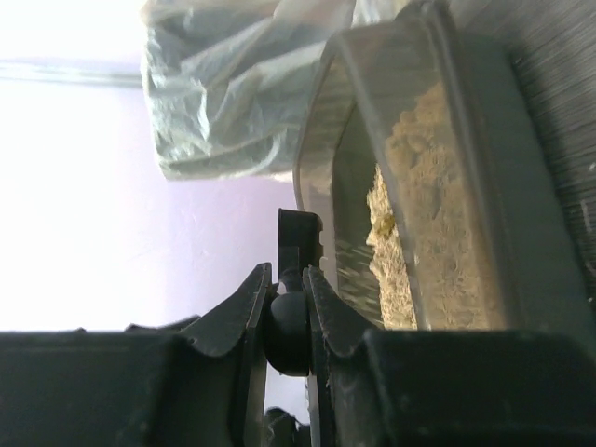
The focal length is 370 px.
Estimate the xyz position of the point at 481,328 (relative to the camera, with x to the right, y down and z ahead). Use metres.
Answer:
(0.084, 0.045, 0.162)

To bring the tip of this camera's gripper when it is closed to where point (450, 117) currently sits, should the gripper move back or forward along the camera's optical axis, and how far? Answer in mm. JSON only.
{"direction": "forward", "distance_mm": 38}

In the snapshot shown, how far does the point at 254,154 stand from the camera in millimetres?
461

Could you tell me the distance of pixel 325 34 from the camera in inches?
15.84

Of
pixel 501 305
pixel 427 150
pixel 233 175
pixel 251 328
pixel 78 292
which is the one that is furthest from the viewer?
pixel 78 292

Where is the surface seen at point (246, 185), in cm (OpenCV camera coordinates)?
(-12.1, -10.8, 94.8)

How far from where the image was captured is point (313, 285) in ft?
0.376

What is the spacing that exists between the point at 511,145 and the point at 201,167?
35.9cm

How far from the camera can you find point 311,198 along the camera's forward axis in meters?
0.413

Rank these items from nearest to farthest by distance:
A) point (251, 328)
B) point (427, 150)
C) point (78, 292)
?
point (251, 328) < point (427, 150) < point (78, 292)

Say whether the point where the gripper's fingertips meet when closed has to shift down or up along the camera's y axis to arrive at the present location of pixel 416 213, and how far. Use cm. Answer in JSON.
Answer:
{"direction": "up", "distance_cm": 2.5}

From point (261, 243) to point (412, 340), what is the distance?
908 mm

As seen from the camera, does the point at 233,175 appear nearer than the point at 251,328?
No

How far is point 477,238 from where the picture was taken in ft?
0.543

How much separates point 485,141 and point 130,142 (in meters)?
0.914

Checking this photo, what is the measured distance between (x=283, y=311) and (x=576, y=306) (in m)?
0.144

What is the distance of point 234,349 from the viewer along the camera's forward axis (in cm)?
6.5

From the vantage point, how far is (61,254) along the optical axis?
2.839 ft

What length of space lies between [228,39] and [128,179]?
63.3 centimetres

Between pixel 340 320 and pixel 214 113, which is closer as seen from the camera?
pixel 340 320

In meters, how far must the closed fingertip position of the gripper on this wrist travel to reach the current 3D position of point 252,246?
0.790

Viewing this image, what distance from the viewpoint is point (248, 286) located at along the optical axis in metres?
0.114

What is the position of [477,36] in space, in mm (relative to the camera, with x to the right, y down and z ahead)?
(114, -118, 223)

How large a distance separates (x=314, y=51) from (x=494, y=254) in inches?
11.63

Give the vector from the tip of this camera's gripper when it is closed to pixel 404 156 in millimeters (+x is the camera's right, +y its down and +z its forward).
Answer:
(59, -54, 37)

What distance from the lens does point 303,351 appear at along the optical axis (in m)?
0.106

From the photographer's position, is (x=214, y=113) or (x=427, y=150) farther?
(x=214, y=113)
